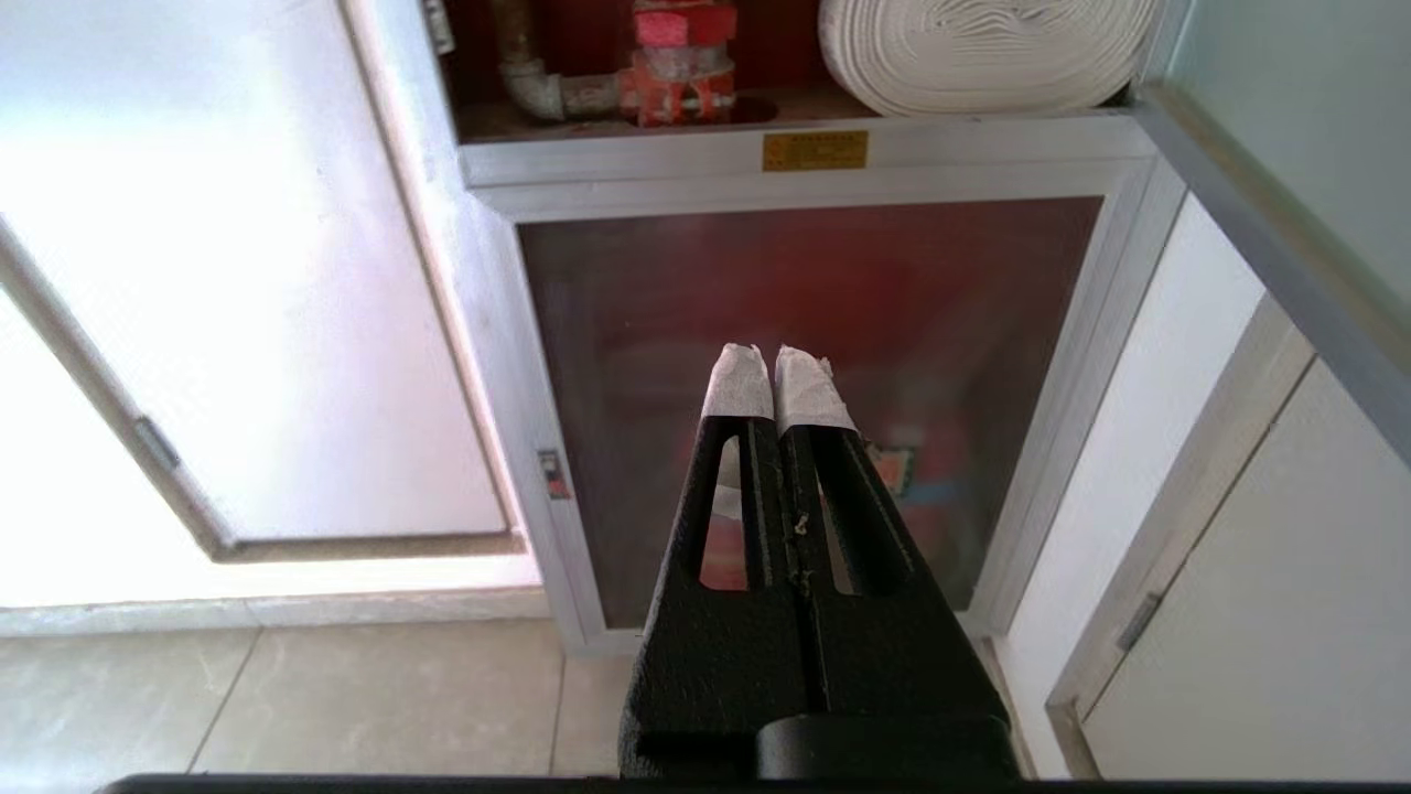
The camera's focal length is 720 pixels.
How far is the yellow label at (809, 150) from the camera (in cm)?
63.7
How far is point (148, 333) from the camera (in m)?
1.001
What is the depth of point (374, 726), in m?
1.232
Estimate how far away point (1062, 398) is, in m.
0.815
